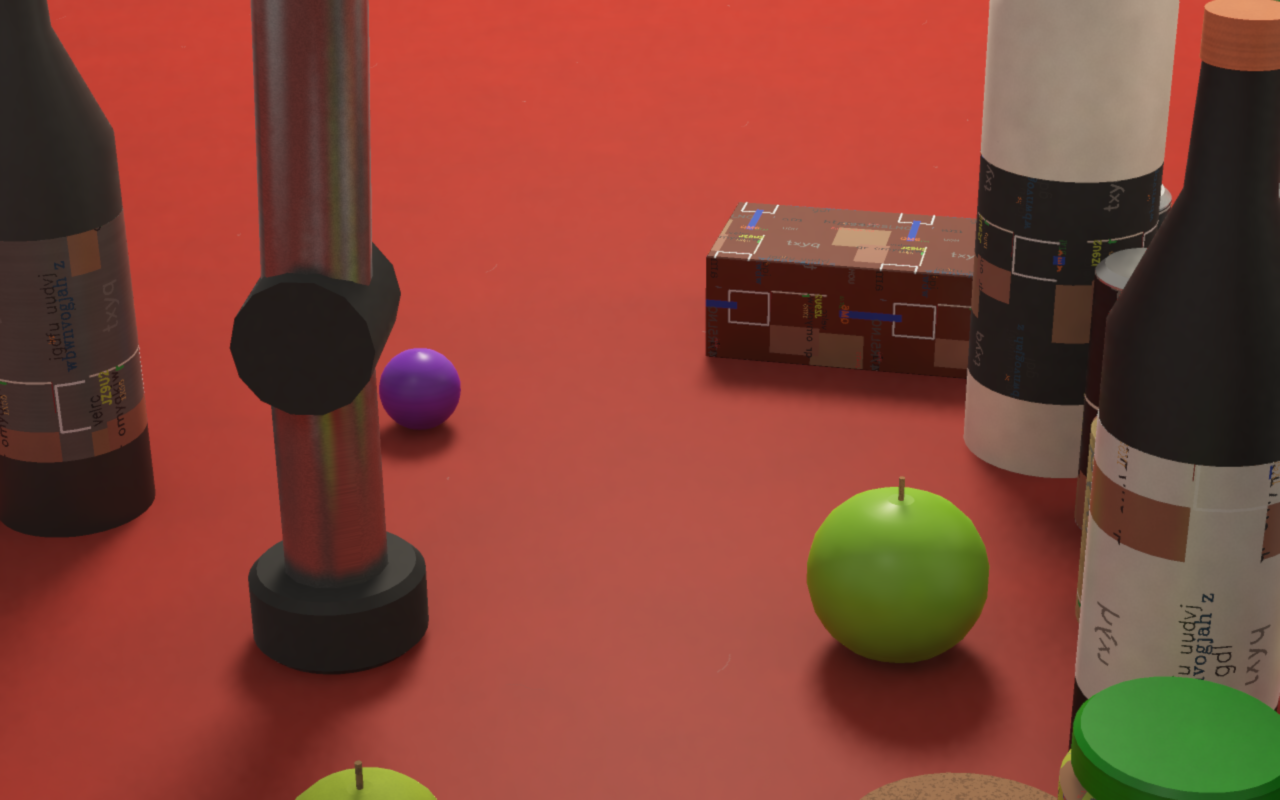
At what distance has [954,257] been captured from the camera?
1177 mm

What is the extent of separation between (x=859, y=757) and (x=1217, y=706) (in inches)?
8.46

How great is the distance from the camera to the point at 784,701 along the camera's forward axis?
87.9 cm

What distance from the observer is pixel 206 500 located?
41.32 inches

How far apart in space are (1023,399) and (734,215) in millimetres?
257

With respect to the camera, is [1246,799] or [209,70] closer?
[1246,799]

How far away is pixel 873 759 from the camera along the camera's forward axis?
0.840m

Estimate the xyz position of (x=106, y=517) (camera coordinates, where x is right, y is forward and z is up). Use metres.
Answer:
(-0.255, 1.019, -0.056)

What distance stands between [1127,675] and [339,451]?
32.6 centimetres

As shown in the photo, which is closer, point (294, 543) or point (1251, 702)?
point (1251, 702)

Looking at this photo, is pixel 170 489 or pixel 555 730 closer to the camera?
pixel 555 730

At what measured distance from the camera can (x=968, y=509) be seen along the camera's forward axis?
1034 millimetres

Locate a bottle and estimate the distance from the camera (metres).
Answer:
(1197, 403), 0.729 metres

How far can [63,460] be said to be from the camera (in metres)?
0.999

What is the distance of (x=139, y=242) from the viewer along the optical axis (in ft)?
4.553

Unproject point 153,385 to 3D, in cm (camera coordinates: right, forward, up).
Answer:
(-26.9, 117.8, 0.8)

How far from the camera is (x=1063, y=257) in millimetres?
1016

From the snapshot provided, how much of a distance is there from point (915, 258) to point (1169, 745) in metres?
0.573
